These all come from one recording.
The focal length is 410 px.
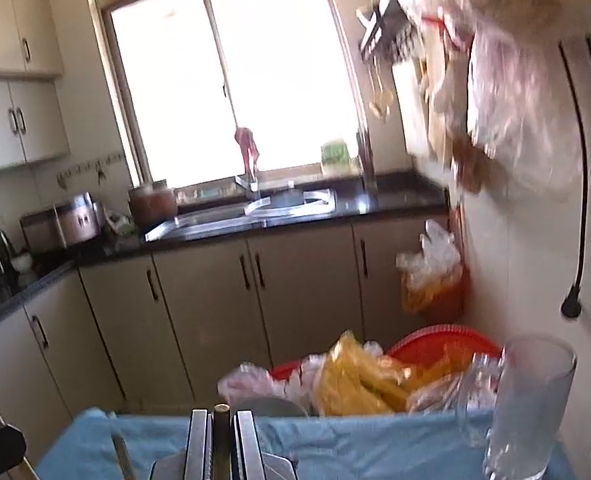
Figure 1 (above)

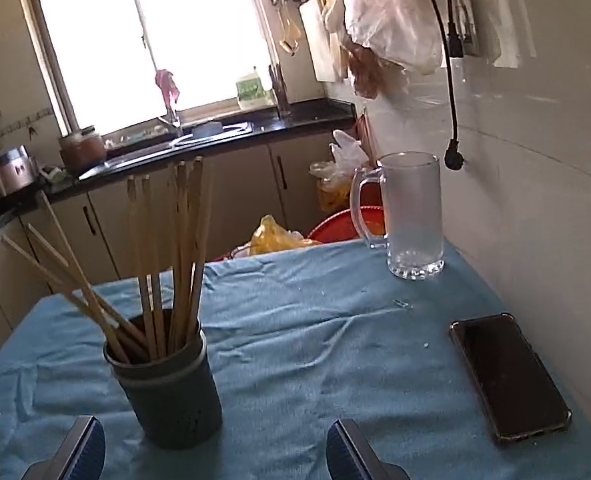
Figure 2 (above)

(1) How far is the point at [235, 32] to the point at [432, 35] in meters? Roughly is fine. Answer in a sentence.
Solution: As the crow flies, the point at [235, 32] to the point at [432, 35] is 1.54 meters.
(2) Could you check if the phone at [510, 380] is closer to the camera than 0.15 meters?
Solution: No.
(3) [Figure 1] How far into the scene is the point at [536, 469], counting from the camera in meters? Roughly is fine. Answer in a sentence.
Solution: Relative to the camera, the point at [536, 469] sits at a depth of 0.33 meters.
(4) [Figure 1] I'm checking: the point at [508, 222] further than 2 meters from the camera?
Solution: No.
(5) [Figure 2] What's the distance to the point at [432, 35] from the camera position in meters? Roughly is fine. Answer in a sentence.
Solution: The camera is separated from the point at [432, 35] by 0.63 meters.
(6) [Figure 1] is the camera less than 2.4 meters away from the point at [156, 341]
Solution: Yes.
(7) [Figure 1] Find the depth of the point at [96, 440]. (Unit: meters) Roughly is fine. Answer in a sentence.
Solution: The depth of the point at [96, 440] is 0.49 meters.
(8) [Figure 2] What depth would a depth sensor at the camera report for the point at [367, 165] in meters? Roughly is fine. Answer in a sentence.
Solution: The point at [367, 165] sits 1.36 meters from the camera.
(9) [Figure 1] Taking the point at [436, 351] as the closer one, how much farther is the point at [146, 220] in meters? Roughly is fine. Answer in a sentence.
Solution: Relative to the camera, the point at [146, 220] is deeper than the point at [436, 351] by 0.92 meters.
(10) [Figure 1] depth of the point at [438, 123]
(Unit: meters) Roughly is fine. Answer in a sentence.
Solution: The depth of the point at [438, 123] is 0.96 meters.
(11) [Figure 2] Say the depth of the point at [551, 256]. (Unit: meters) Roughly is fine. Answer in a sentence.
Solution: The point at [551, 256] sits 0.49 meters from the camera.
